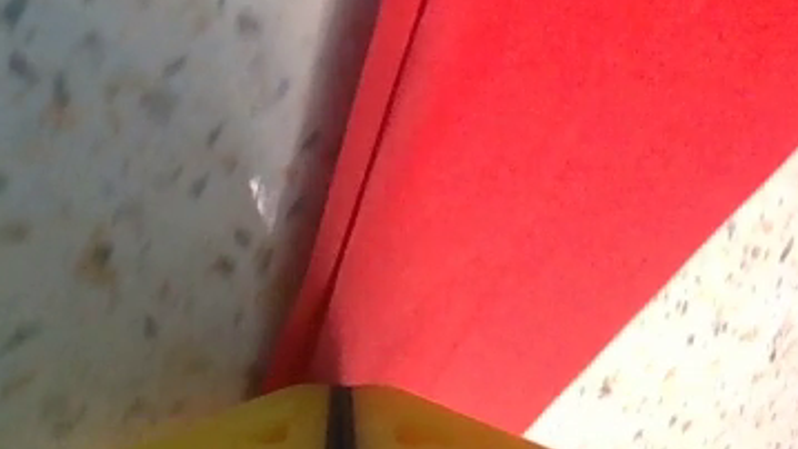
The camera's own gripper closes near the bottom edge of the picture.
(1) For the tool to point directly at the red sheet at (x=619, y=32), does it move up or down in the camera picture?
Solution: Up.
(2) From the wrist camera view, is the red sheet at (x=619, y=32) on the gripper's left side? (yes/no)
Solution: No.
